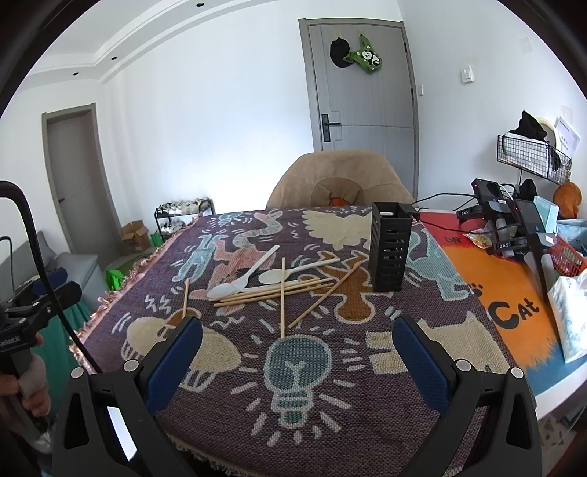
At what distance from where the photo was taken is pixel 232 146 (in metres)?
1.799

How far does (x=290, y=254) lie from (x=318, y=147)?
5.015ft

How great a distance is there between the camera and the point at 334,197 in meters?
0.858

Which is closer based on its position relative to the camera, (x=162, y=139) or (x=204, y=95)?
(x=204, y=95)

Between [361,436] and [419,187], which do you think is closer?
[361,436]

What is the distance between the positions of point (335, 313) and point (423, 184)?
172.9 cm

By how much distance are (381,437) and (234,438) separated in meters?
0.144

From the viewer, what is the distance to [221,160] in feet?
6.154

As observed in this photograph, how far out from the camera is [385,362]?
0.743ft

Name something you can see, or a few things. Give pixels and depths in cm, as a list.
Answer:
- upright black holder [389,246]: 29.9 cm
- cloth [330,385]: 21.5 cm

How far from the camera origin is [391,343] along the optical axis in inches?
9.72

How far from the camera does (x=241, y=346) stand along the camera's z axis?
274 millimetres

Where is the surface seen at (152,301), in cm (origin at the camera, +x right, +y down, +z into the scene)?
(-27.9, 9.4, 36.6)

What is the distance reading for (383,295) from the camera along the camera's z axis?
0.330 meters

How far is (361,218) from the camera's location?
0.596 metres

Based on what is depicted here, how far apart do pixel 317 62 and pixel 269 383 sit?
200.7 centimetres

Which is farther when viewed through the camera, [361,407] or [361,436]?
[361,407]

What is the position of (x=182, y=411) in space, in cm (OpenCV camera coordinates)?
(-13.0, 18.1, 18.6)
